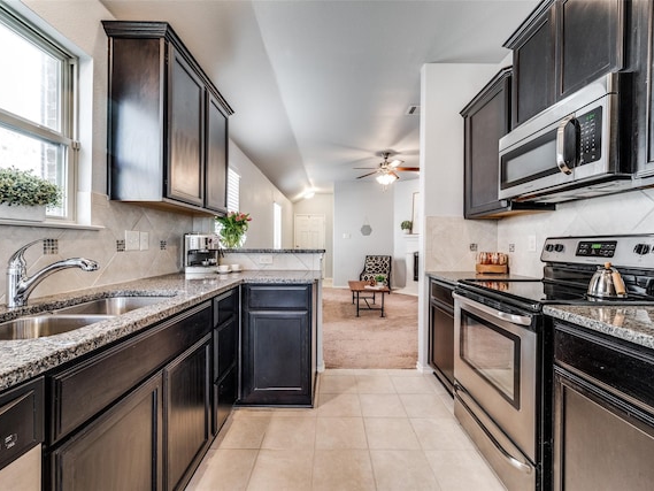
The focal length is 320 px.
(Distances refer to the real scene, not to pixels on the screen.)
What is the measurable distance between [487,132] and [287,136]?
3.01m

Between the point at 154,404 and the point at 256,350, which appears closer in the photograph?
the point at 154,404

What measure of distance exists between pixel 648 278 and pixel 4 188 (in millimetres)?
2556

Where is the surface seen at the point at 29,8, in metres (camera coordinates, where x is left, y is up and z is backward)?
(1.29, 1.03, -1.43)

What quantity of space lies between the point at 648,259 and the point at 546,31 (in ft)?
4.12

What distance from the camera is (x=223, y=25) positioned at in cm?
229

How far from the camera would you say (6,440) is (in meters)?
0.63

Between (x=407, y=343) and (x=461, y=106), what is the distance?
253cm

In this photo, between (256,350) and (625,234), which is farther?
(256,350)

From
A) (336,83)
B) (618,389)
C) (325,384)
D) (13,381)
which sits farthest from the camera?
(336,83)

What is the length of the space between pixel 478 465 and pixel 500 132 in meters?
2.08

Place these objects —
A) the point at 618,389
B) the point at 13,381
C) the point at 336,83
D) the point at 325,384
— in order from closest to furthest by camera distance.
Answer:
the point at 13,381 < the point at 618,389 < the point at 325,384 < the point at 336,83

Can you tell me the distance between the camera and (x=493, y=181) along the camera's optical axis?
2360 millimetres

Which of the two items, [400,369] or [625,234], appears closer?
[625,234]

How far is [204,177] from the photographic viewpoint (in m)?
2.40

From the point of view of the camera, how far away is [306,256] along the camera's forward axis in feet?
9.51

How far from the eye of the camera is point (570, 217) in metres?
2.03

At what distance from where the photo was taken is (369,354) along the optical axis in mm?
3337

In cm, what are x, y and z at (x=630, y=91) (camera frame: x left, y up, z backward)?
(-119, 60, -124)

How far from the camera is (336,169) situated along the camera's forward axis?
22.8 ft

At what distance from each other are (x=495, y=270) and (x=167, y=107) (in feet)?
8.59

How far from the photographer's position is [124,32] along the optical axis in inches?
73.1

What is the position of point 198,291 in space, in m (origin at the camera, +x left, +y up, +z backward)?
(0.66, -0.24, -1.66)
